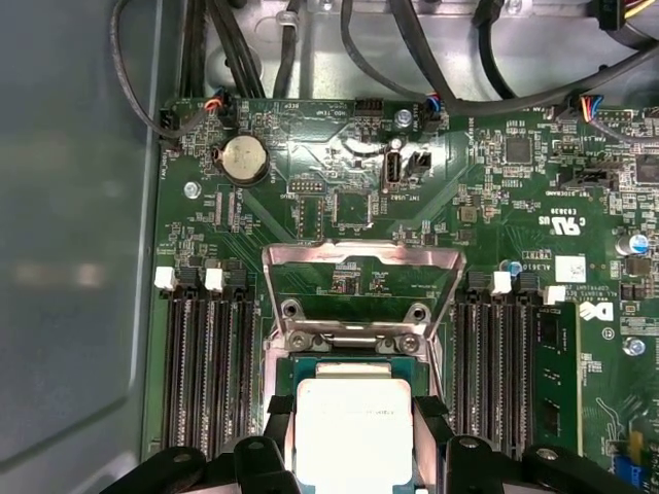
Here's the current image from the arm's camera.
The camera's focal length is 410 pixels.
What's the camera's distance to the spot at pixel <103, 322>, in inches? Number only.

5.9

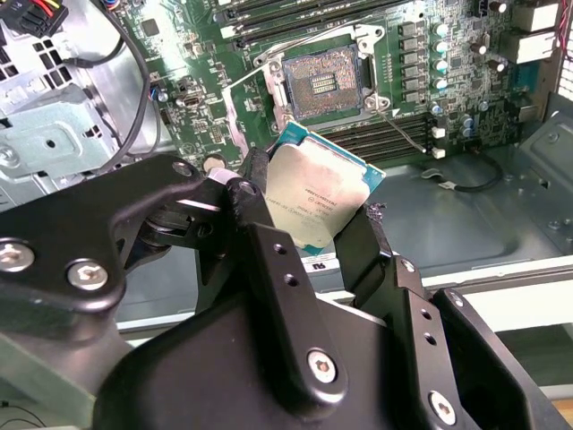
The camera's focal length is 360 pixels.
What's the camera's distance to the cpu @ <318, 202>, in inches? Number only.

5.8

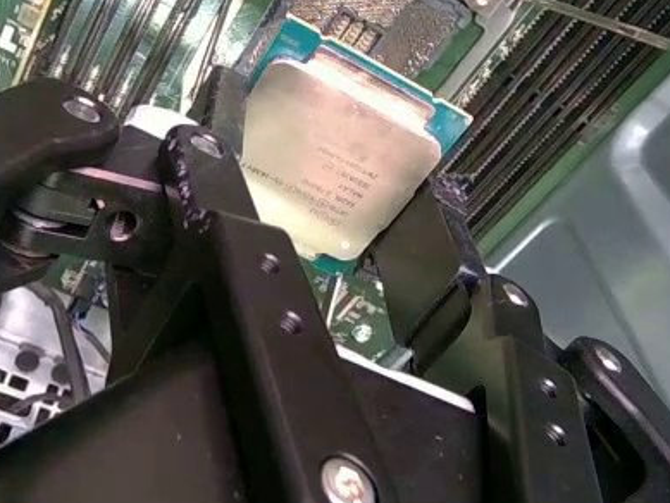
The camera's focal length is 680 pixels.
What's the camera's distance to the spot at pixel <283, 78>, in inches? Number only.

5.2

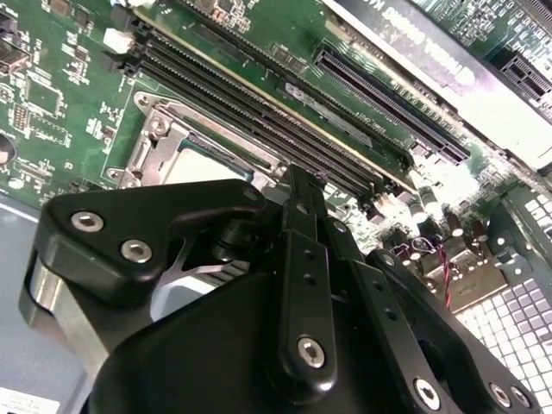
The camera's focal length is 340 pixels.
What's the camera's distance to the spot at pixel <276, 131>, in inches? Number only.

6.9

